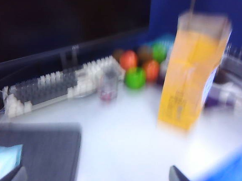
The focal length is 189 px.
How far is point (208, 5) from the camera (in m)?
0.895
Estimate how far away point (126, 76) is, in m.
0.715
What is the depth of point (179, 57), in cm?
44.9
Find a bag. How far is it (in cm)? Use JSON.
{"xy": [190, 84], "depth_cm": 47.0}
